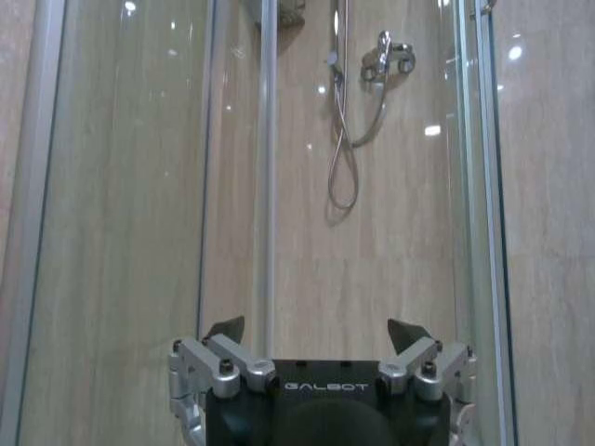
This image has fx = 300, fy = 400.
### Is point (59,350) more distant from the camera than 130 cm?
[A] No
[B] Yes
A

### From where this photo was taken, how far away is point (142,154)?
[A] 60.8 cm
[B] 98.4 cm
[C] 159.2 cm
A

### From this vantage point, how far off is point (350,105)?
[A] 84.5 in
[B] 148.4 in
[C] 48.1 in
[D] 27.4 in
C

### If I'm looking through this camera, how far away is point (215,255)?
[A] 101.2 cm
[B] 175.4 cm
A

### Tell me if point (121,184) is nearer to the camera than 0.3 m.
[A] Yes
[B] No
B

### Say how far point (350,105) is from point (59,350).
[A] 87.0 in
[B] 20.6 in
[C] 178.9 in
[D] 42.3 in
D

